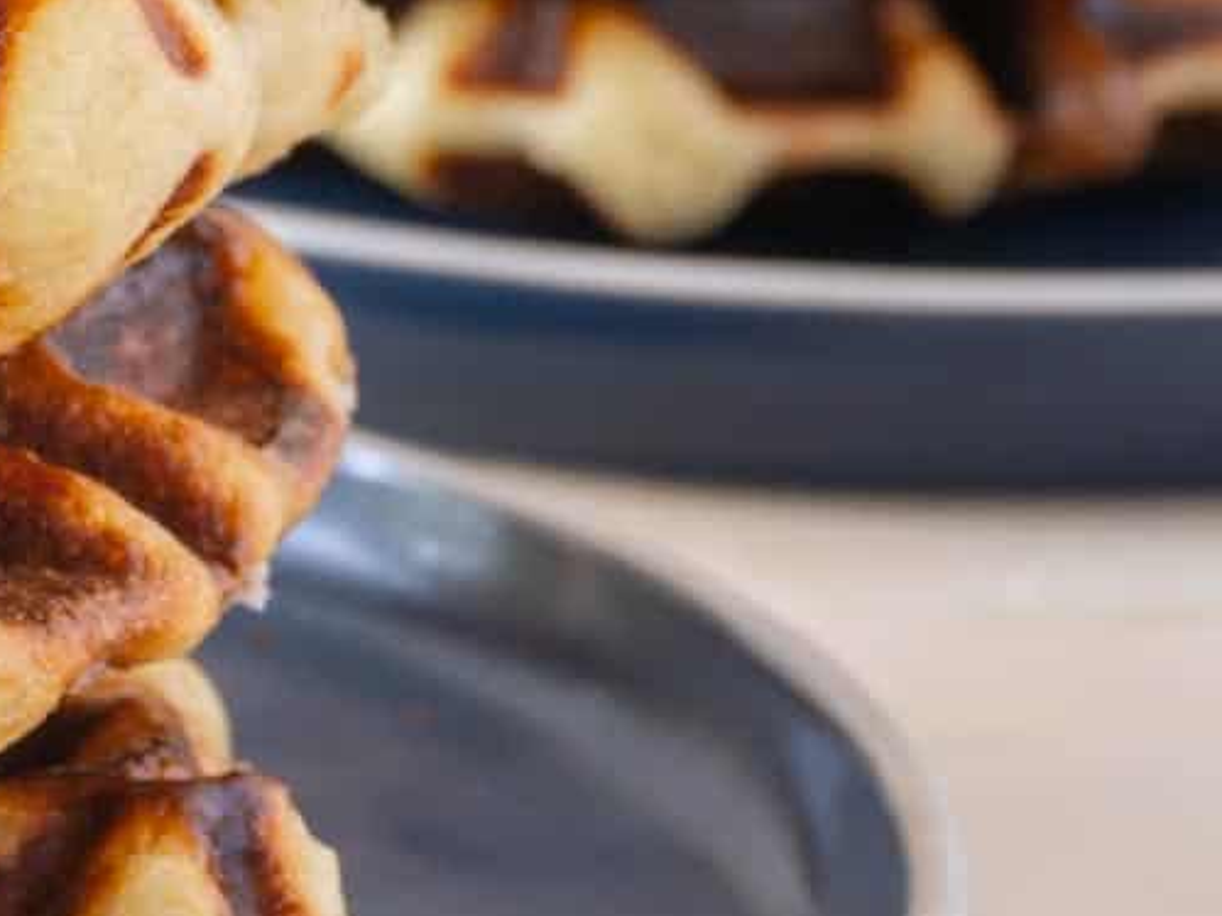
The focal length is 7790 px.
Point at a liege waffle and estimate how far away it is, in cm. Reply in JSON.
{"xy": [682, 106], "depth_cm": 73.6}
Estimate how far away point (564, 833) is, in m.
0.573
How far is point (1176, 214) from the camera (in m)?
0.757
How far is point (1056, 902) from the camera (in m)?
0.593
